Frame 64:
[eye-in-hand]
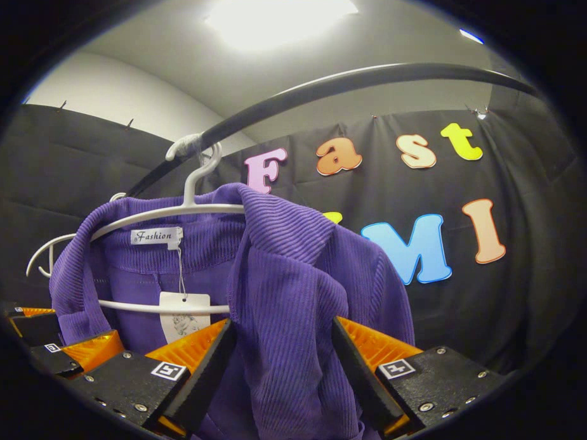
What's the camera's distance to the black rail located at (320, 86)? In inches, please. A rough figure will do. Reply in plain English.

5 inches.

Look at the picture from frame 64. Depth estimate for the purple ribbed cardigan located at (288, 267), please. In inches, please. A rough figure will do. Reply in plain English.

Roughly 5 inches from the viewpoint.

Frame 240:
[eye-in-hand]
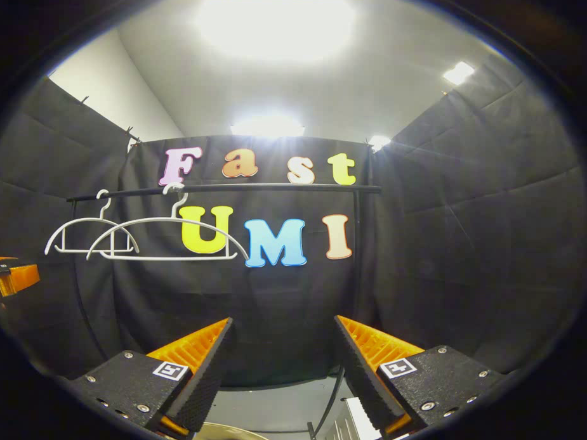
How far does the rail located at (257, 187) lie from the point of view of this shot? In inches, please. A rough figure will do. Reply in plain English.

About 17 inches.

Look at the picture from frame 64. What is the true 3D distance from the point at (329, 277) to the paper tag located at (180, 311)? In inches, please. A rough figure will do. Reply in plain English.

About 5 inches apart.

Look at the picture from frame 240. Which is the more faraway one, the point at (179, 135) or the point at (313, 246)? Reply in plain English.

The point at (179, 135) is farther.

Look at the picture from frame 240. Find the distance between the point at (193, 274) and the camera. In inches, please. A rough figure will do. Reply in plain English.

Approximately 37 inches.

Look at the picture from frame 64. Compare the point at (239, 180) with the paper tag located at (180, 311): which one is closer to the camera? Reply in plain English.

The paper tag located at (180, 311), it seems.

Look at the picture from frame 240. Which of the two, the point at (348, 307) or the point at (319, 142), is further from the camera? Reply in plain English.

Looks like the point at (319, 142).

